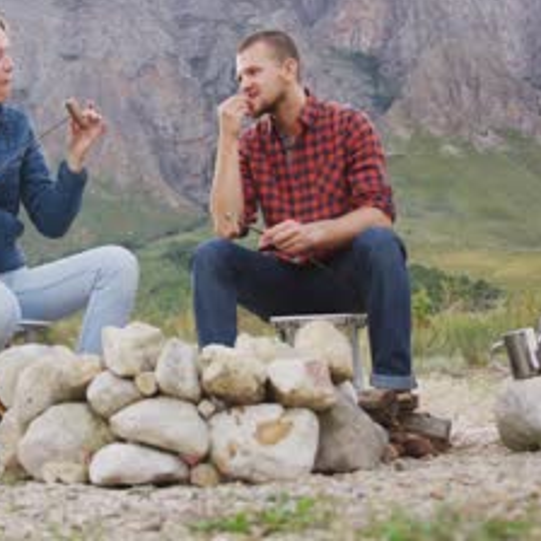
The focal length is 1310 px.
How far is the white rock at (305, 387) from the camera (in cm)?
447.7
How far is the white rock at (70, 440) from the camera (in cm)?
463.7
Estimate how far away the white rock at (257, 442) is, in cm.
438.7
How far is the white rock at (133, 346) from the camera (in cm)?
463.3
